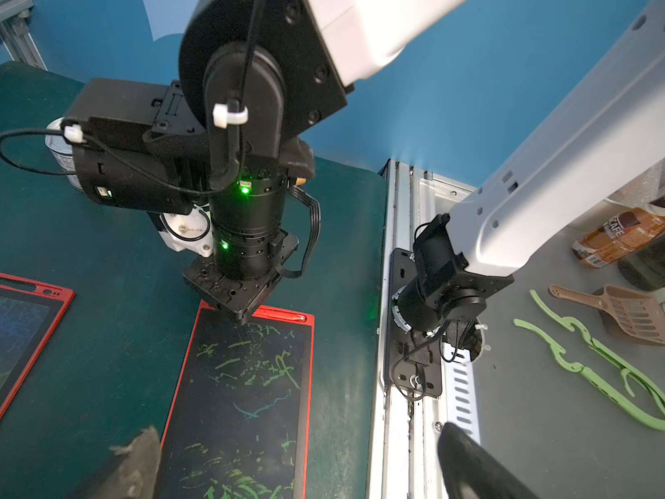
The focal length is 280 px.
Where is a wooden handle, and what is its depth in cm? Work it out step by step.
Location: (559, 292)
Opposite edges: (548, 288), (607, 305)
Span in the image = sqrt((607 - 548)^2 + (305 - 288)^2) = 61 px
Actual span: about 9.3 cm
Depth = focal length * actual span / span in the image = 280 * 9.3 / 61 = 42.7 cm
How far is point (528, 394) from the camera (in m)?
0.364
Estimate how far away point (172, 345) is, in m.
0.311
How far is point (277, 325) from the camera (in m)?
0.344
